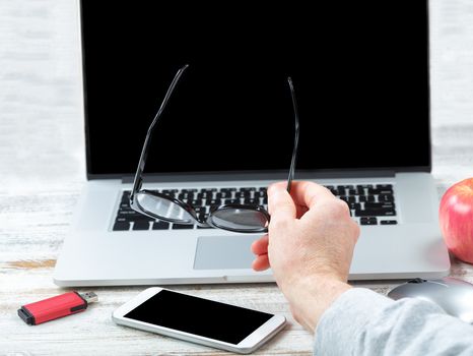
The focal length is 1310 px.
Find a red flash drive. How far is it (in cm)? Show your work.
Location: (56, 307)
Edges: (19, 316), (97, 297)
Apparent size = sqrt((97 - 19)^2 + (316 - 297)^2) = 80 px
Physical size ≈ 6.9 cm
Depth = focal length * physical size / apparent size = 1310 * 6.9 / 80 = 113.0 cm
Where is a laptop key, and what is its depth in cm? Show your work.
Location: (376, 213)
Edges: (354, 213), (395, 212)
Apparent size = sqrt((395 - 354)^2 + (213 - 212)^2) = 41 px
Physical size ≈ 4.0 cm
Depth = focal length * physical size / apparent size = 1310 * 4.0 / 41 = 127.8 cm
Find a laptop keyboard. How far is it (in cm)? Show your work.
Location: (211, 198)
Edges: (118, 211), (392, 198)
Apparent size = sqrt((392 - 118)^2 + (211 - 198)^2) = 274 px
Physical size ≈ 27.6 cm
Depth = focal length * physical size / apparent size = 1310 * 27.6 / 274 = 132.0 cm
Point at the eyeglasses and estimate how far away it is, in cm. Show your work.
Location: (187, 211)
Edges: (132, 192), (290, 184)
Apparent size = sqrt((290 - 132)^2 + (192 - 184)^2) = 158 px
Physical size ≈ 13.6 cm
Depth = focal length * physical size / apparent size = 1310 * 13.6 / 158 = 112.8 cm
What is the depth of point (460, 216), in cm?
119.0
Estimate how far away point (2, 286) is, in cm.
118.4
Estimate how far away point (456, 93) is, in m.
1.496
